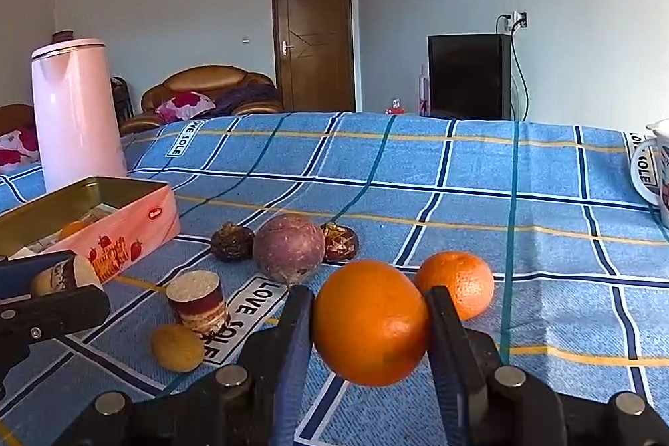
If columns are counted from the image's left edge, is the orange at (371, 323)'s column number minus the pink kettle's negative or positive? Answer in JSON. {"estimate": "positive"}
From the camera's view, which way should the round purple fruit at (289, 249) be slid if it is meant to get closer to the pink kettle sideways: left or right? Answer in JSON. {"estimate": "left"}
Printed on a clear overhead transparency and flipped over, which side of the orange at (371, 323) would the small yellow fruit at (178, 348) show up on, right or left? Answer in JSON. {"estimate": "right"}
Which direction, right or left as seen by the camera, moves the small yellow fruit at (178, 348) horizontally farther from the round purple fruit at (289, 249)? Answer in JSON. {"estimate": "left"}
